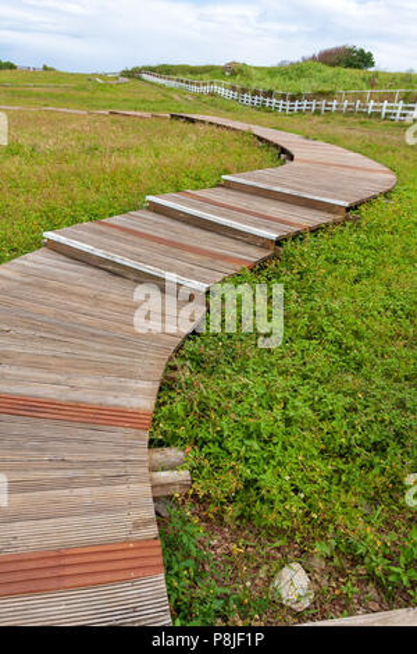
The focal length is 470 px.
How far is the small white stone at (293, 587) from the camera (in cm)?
274.4
